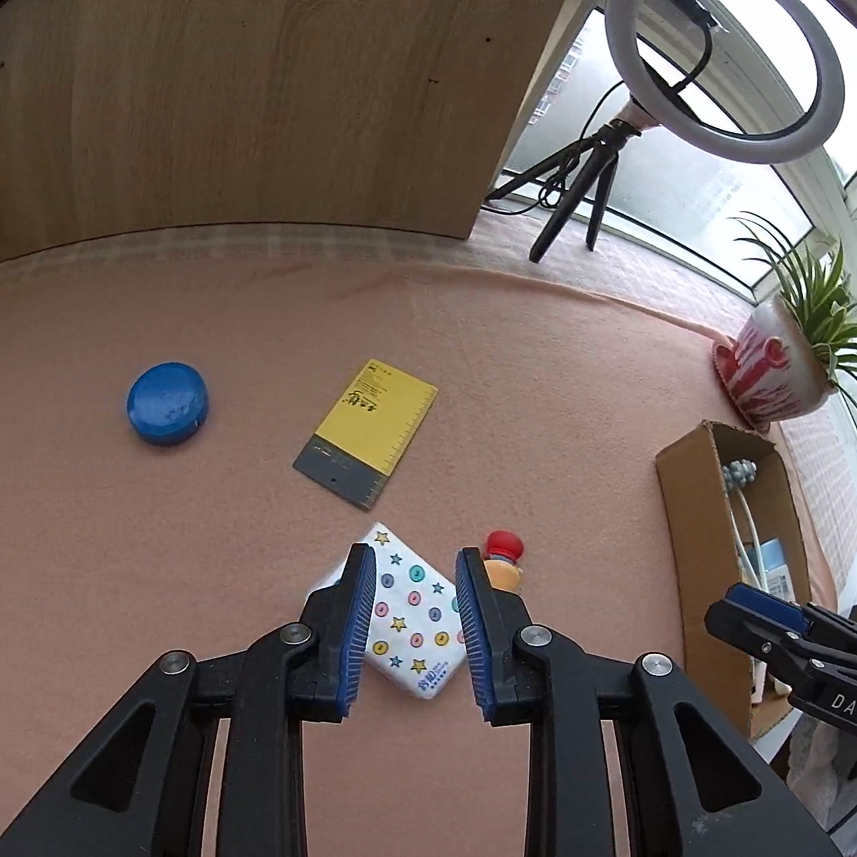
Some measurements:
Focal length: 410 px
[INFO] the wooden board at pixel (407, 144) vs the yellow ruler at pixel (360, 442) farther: wooden board
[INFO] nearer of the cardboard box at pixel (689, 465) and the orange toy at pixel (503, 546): orange toy
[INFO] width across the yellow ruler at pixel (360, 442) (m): 0.050
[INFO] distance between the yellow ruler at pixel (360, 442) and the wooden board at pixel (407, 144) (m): 0.257
